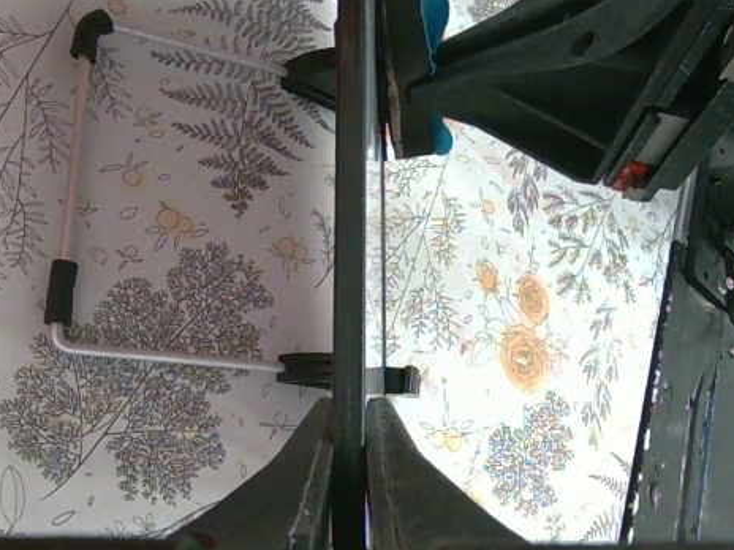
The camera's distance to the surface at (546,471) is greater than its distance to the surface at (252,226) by 5.8 cm.
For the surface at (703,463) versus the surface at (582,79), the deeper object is the surface at (703,463).
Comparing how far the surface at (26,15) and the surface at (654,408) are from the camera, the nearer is the surface at (26,15).
